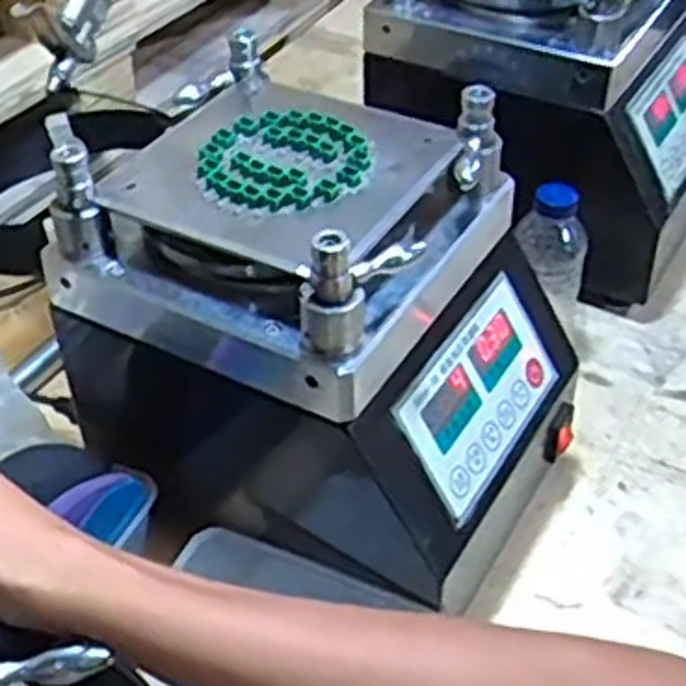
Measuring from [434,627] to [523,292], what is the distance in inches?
14.25

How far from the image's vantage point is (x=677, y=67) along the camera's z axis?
0.909m

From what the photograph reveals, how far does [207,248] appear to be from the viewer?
23.43 inches

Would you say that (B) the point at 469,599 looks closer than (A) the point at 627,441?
Yes

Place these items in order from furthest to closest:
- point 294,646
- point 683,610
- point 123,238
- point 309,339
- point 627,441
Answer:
1. point 627,441
2. point 683,610
3. point 123,238
4. point 309,339
5. point 294,646

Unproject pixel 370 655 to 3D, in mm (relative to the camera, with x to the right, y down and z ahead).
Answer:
(10, 110, 377)

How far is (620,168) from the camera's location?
0.852 m

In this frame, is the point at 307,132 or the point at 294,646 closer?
the point at 294,646

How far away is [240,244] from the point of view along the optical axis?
56.9 cm

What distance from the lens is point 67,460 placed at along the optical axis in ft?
2.275

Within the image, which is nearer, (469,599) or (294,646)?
(294,646)

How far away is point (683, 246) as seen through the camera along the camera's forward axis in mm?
1030

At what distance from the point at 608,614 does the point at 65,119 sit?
0.803 m

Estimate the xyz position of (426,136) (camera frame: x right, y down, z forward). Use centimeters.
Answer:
(5.3, -13.0, 65.9)

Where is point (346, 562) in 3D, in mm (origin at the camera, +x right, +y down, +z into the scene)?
(2, 136, 658)

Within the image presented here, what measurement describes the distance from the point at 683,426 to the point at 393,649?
0.538 m

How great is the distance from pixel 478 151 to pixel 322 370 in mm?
179

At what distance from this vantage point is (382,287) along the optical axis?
590 millimetres

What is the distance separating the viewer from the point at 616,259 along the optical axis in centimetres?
91.1

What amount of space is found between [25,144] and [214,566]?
0.681m

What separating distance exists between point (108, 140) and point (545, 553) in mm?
711

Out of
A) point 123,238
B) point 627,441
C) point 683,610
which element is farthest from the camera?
point 627,441

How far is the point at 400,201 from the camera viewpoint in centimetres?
60.3
